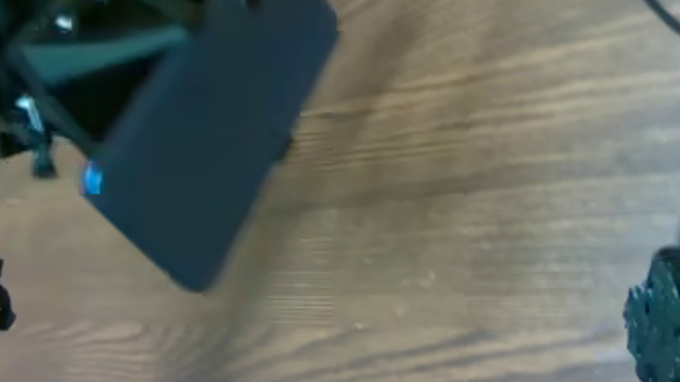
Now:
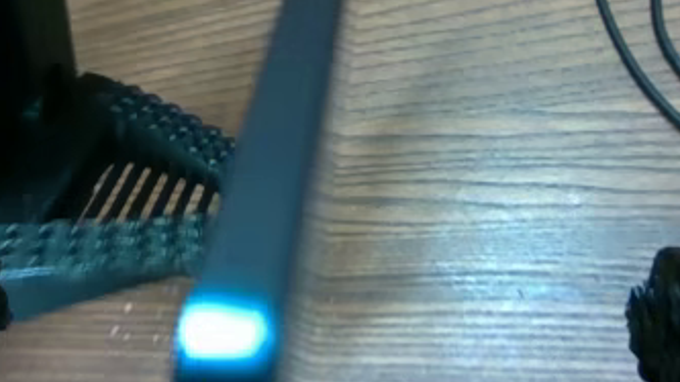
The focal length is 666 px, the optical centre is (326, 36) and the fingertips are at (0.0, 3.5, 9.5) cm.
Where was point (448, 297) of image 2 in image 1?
[507, 184]
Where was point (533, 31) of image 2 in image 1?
out of view
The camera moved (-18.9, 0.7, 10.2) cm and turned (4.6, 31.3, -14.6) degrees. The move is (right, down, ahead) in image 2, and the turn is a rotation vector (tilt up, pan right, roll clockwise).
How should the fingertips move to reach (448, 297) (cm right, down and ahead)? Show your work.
In image 1: (507, 184)
Lens distortion: small
Without the rotation = (507, 184) rotated by (-4.6, -31.3, 14.6) degrees = (84, 240)
Shift in x = 84 - 448 = -364 px
Pixels from centre = 84 - 326 = -242 px
Depth = (focal length · move right - pixels from centre · move ahead) / shift = (666 · (-18.9) - (-242) · 10.2) / (-364) = (-12587.4 - (-2468.4)) / (-364) = -10119 / (-364) = 27.8 cm
Right of the camera = (x - centre x) · depth / focal length = (448 - 326) · 27.8 / 666 = 5.1 cm
Down from the camera = (y - centre y) · depth / focal length = (297 - 36) · 27.8 / 666 = 10.9 cm
Offset = (right, down, depth) - fingertips = (5.1, 10.9, 27.8) - (0.0, 3.5, 9.5) = (5.1, 7.4, 18.3) cm
If I closed now, would that point be between the fingertips? no
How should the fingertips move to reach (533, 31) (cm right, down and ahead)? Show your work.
In image 1: out of view, so can't triangulate
Estimated depth ≈ 33.2 cm
Right of the camera = (x - centre x) · depth / focal length = (533 - 326) · 33.2 / 666 = 10.3 cm
Down from the camera = (y - centre y) · depth / focal length = (31 - 36) · 33.2 / 666 = -0.2 cm
Offset = (right, down, depth) - fingertips = (10.3, -0.2, 33.2) - (0.0, 3.5, 9.5) = (10.3, -3.7, 23.7) cm
If I closed now, would that point be between the fingertips? no
